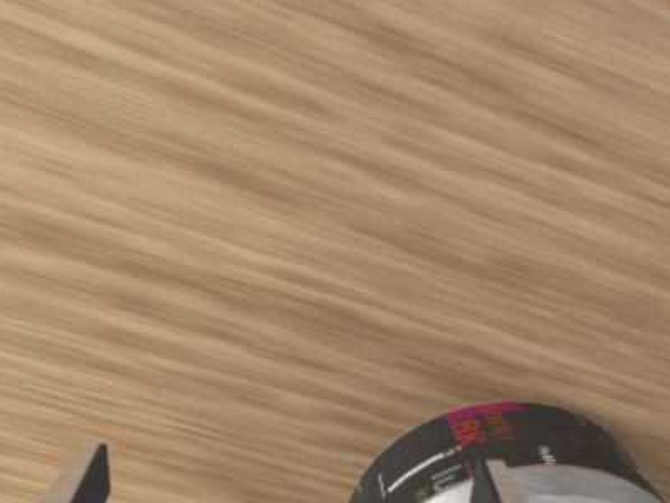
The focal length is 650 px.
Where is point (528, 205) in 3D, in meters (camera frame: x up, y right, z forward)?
(0.011, 0.046, 0.155)

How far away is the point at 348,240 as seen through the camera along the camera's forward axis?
6.10 inches

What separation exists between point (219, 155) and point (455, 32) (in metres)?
0.06

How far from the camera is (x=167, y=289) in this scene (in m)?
0.16

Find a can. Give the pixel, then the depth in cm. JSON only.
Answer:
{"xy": [558, 477], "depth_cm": 14.2}

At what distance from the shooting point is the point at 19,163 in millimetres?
144

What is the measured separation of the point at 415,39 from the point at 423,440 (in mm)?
96

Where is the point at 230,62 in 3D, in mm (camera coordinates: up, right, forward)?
(41, -23, 139)

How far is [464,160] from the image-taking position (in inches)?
5.91

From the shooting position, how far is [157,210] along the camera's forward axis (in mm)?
149

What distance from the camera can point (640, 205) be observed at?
157 millimetres

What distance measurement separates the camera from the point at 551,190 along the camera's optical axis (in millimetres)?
154

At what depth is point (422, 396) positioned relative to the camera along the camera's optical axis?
0.17 meters

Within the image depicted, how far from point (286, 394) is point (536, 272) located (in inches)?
2.79

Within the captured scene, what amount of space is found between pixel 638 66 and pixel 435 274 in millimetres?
64
